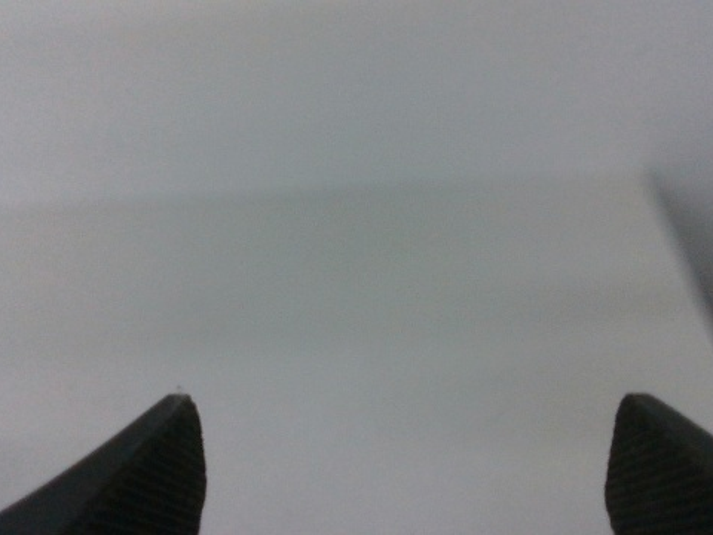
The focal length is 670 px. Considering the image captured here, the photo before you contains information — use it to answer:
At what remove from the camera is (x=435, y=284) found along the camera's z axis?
0.524m

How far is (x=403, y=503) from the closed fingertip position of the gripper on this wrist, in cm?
28.8

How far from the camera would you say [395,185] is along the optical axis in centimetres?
62.5

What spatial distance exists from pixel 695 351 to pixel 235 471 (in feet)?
1.021

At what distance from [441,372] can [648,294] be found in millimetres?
169

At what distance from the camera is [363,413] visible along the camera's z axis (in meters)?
0.436

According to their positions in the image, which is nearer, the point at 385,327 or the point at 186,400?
the point at 186,400

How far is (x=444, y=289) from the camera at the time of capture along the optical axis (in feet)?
1.700

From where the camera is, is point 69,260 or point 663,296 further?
point 69,260

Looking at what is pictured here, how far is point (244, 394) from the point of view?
0.459 meters

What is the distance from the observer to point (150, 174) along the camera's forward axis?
0.629 meters

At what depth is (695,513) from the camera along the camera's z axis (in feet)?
0.297

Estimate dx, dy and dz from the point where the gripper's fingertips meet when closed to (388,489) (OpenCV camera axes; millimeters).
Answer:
(11, 98, 275)

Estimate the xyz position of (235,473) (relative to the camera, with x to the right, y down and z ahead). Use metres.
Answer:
(-0.074, 0.126, 0.412)

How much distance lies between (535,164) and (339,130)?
0.180 metres

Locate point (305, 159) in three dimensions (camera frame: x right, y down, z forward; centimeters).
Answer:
(-4.7, -9.8, 61.1)

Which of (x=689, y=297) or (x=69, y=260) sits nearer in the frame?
(x=689, y=297)

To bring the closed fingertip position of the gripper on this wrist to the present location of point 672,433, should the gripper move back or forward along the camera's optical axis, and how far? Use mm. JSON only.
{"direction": "back", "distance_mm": 20}

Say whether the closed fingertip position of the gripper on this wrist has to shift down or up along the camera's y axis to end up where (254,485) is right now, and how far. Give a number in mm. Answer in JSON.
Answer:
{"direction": "down", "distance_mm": 98}

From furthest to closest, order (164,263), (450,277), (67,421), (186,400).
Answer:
(164,263)
(450,277)
(67,421)
(186,400)

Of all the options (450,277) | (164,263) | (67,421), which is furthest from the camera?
(164,263)

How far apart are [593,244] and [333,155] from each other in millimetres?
237

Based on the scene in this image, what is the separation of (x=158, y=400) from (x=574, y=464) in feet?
0.902

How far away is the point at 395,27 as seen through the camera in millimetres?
531

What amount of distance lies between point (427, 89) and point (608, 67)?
14.7 cm

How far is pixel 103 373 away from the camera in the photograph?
49.1cm

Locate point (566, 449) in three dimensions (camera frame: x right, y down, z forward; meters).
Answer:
(0.126, 0.109, 0.403)
